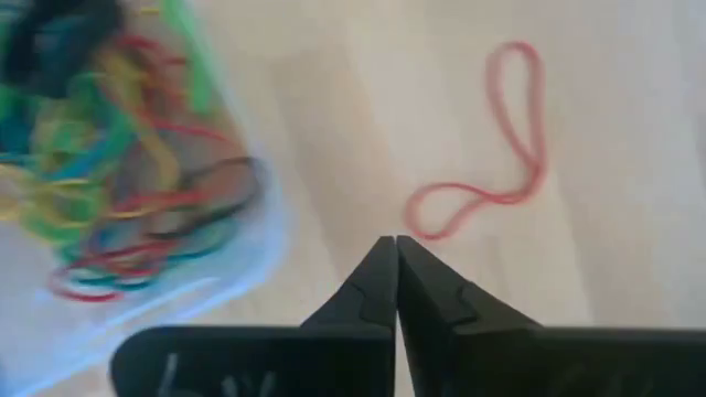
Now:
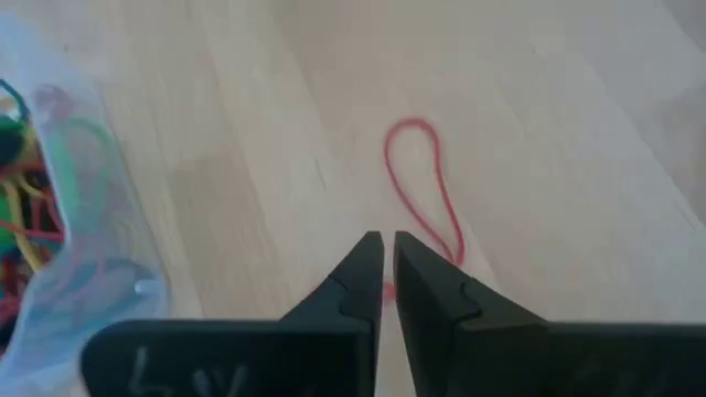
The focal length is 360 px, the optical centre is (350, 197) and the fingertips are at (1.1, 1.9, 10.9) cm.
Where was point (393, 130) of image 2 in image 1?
[498, 52]
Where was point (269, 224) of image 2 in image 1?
[380, 130]
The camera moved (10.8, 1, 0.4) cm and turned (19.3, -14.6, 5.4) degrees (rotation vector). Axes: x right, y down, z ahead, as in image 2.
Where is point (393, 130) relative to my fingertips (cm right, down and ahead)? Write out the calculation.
Same point in image 1: (498, 52)
Lens distortion: small
With the camera's turn undone = (498, 52) rotated by (-19.3, 14.6, -5.4) degrees = (591, 152)
Parallax in x = 591 - 393 = 198 px
Pixels from centre = 591 - 350 = 241 px
Depth = (focal length * move right - pixels from centre * move ahead) / parallax = (360 * 10.8 - 241 * 0.4) / 198 = (3888 - 96.4) / 198 = 3791.6 / 198 = 19.1 cm
Right of the camera = (x - centre x) * depth / focal length = (393 - 350) * 19.1 / 360 = 2.3 cm
Down from the camera = (y - centre y) * depth / focal length = (130 - 197) * 19.1 / 360 = -3.6 cm
Offset = (right, down, depth) - fingertips = (2.3, -3.6, 19.1) - (1.1, 1.9, 10.9) = (1.2, -5.5, 8.2) cm
Would the fingertips close on that exact spot? no
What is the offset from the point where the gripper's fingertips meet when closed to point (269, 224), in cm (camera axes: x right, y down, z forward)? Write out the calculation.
Same point in image 1: (380, 130)
Lens distortion: small
With the camera's turn undone = (380, 130) rotated by (-19.3, 14.6, -5.4) degrees = (476, 245)
Parallax in x = 476 - 269 = 207 px
Pixels from centre = 476 - 350 = 126 px
Depth = (focal length * move right - pixels from centre * move ahead) / parallax = (360 * 10.8 - 126 * 0.4) / 207 = (3888 - 50.4) / 207 = 3837.6 / 207 = 18.5 cm
Right of the camera = (x - centre x) * depth / focal length = (269 - 350) * 18.5 / 360 = -4.2 cm
Down from the camera = (y - centre y) * depth / focal length = (224 - 197) * 18.5 / 360 = 1.4 cm
Offset = (right, down, depth) - fingertips = (-4.2, 1.4, 18.5) - (1.1, 1.9, 10.9) = (-5.3, -0.5, 7.6) cm
Would the fingertips close on that exact spot? no
